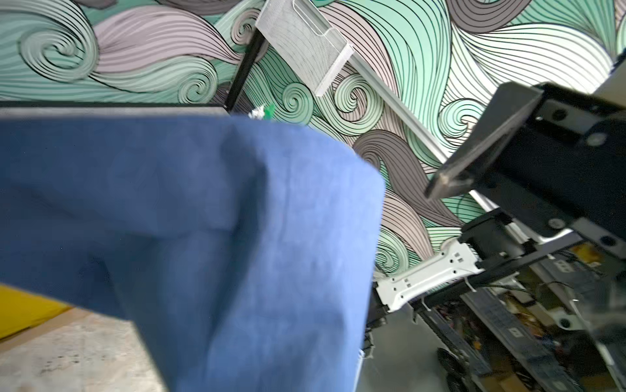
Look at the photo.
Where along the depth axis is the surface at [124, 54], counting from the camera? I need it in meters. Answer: 0.524m
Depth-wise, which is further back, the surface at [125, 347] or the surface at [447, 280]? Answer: the surface at [447, 280]
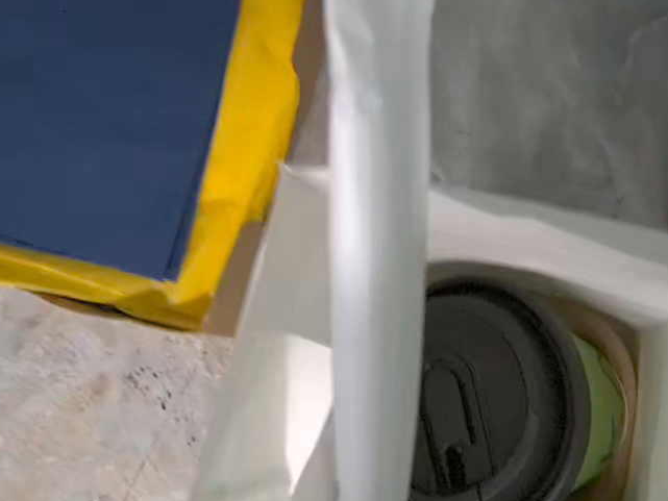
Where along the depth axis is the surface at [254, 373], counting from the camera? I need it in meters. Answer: 0.159m
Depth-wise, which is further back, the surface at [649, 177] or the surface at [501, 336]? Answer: the surface at [649, 177]
